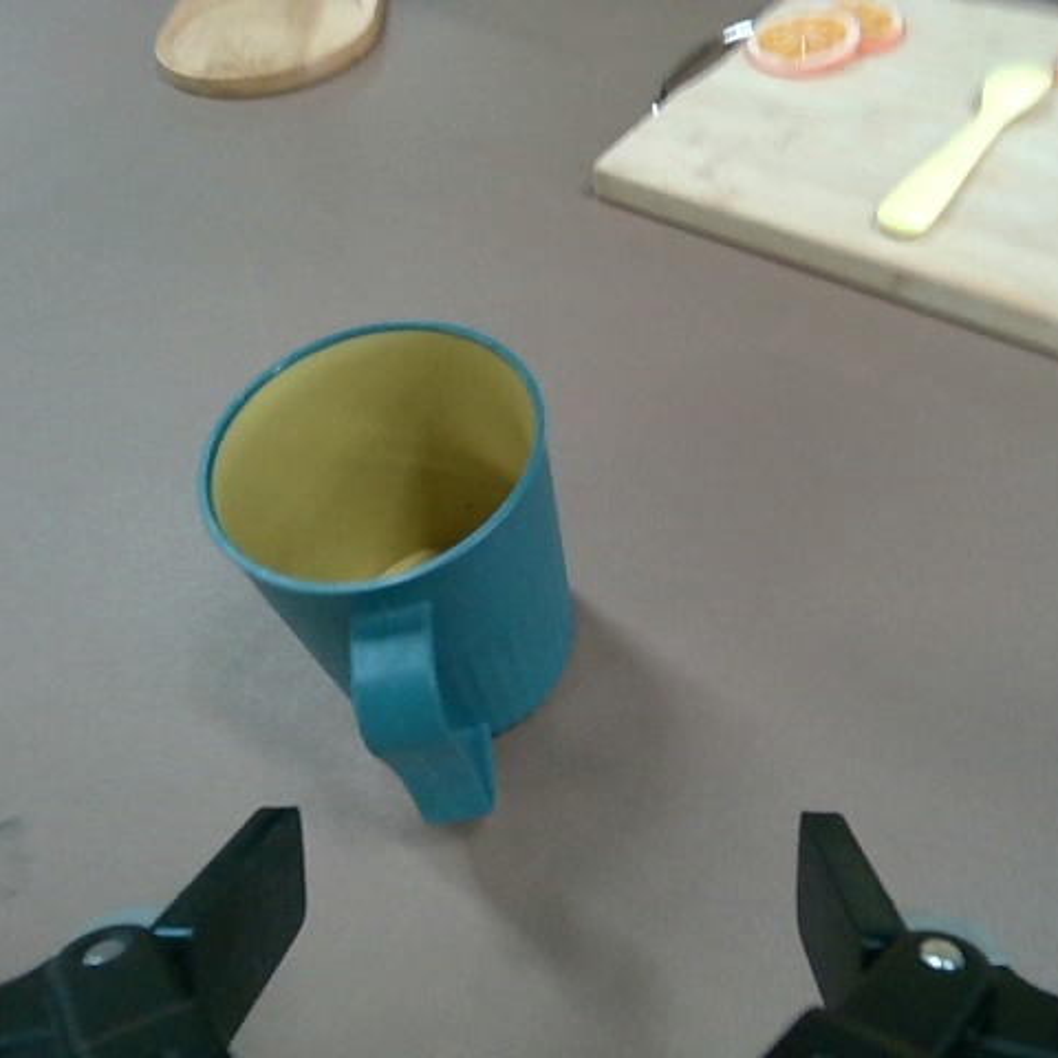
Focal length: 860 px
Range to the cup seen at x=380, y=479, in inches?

9.8

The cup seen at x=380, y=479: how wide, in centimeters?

7.0

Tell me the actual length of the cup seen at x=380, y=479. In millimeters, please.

116

